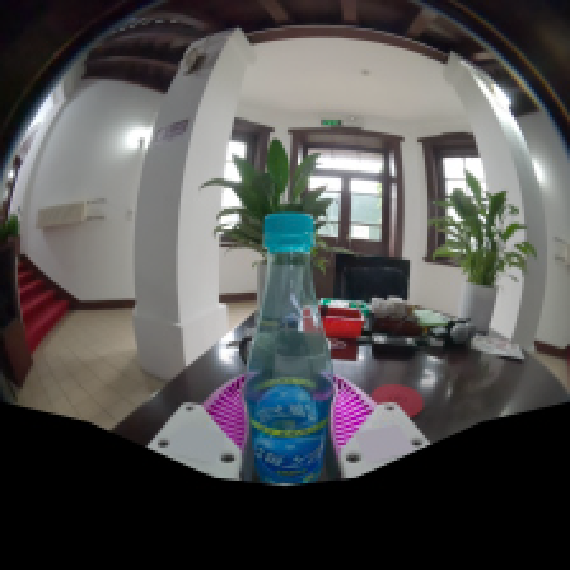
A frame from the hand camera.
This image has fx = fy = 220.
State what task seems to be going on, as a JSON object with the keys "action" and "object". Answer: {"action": "grasping or holding", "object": "clear plastic bottle"}
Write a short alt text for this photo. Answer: Gripper at a plastic bottle above a dark table
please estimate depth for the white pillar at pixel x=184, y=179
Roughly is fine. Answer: I'd say 3 feet.
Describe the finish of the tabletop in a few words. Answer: dark, glossy and reflective
